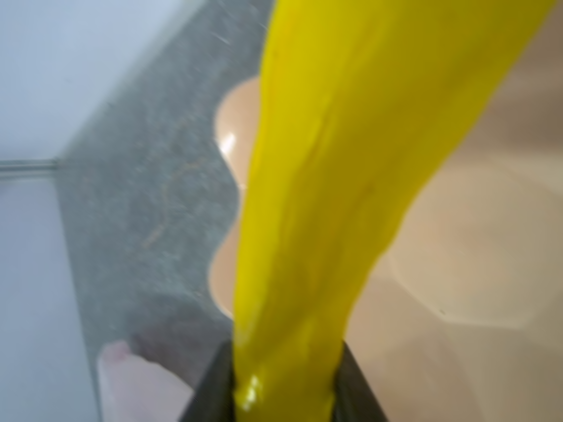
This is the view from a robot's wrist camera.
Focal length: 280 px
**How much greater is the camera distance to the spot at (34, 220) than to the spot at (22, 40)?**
364 mm

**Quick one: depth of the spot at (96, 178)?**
463 mm

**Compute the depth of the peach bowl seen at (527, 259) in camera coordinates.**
127 mm

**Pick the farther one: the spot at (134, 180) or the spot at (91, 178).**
The spot at (91, 178)

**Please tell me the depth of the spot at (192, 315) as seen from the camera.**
326 mm

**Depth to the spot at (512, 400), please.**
132 mm

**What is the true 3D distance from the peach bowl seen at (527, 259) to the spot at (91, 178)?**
561 mm

